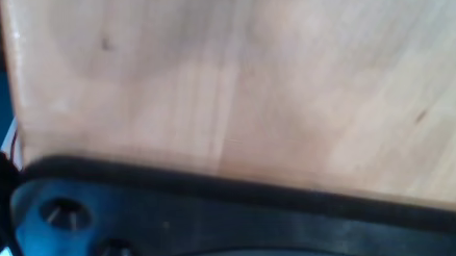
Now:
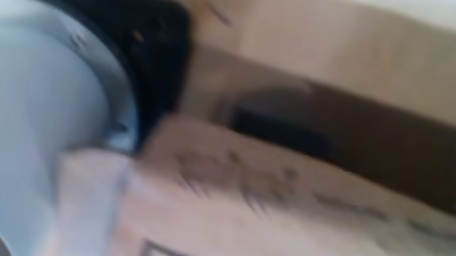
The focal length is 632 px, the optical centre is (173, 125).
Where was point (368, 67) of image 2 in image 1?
out of view
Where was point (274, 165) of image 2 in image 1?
out of view
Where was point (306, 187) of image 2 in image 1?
out of view
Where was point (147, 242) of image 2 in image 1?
out of view
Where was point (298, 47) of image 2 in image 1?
out of view
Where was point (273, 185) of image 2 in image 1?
out of view
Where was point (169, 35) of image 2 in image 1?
out of view
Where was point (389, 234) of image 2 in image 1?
out of view
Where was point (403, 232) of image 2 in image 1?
out of view
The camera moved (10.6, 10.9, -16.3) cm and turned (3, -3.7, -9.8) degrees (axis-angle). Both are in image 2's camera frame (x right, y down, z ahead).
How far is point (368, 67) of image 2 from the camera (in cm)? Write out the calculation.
Same point in image 1: out of view, so can't triangulate
Depth ≈ 28.7 cm
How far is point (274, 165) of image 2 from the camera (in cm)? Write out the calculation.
Same point in image 1: out of view, so can't triangulate
Depth ≈ 23.6 cm
